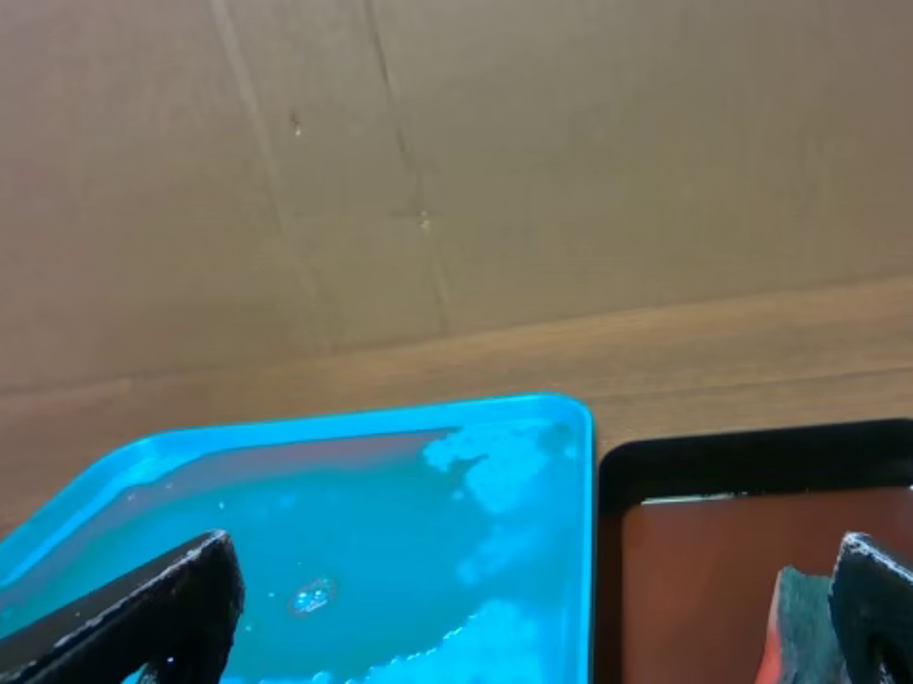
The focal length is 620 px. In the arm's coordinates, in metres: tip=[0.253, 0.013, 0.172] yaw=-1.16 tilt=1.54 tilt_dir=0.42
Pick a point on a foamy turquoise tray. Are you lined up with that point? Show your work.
Foamy turquoise tray: pixel (406, 515)
Where the gripper would land if lowered vertically: below the picture
Error right in the picture ≈ -0.117 m
Error up in the picture ≈ 0.234 m
Picture right, in the arm's axes = (cos(yaw), sin(yaw)) = (cos(-1.16), sin(-1.16)) = (0.399, -0.917)
Picture up, in the arm's axes = (-sin(yaw), cos(yaw)) = (0.917, 0.399)
Move = error right · picture right + error up · picture up = -0.117 · (0.399, -0.917) + 0.234 · (0.917, 0.399) = (0.168, 0.201) m
Target = tip + move = (0.253, 0.013) + (0.168, 0.201) = (0.421, 0.214) m
Distance to move = √(0.168² + 0.201²) = 0.262 m
Lined up (within 0.02 m)? 0.262 ≥ 0.02, so no
